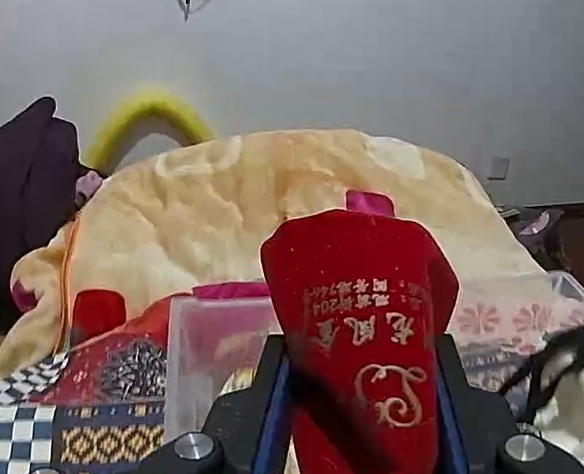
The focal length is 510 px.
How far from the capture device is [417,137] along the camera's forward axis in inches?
68.89

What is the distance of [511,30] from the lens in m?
1.62

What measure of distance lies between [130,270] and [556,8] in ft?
5.81

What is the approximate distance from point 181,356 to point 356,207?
0.59 metres

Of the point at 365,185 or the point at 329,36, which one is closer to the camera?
the point at 365,185

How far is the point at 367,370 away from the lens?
0.10 metres

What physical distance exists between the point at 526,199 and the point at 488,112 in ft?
1.55

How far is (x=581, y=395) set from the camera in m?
0.24

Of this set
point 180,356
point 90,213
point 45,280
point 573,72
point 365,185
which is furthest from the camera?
point 573,72

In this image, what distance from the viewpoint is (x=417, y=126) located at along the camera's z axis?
1729 mm

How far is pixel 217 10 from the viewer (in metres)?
1.41

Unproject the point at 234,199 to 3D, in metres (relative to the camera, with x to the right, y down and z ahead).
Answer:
(-0.091, -0.058, 0.802)

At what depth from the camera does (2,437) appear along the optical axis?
0.27 m

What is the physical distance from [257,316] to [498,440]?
8.70 inches

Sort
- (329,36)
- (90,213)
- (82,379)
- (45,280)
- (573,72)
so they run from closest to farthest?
(82,379)
(45,280)
(90,213)
(329,36)
(573,72)

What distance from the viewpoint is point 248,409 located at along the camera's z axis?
0.09 m

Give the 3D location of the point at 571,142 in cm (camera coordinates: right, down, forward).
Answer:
(118.1, -40.5, 192.1)

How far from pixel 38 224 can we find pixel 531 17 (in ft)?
5.67

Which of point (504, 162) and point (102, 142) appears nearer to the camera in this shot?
point (102, 142)

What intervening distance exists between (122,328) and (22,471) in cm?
23.5

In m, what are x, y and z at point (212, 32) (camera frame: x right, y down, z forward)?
(-0.252, -0.604, 1.434)

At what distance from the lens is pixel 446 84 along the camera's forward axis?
1.68m

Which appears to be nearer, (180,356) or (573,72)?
(180,356)
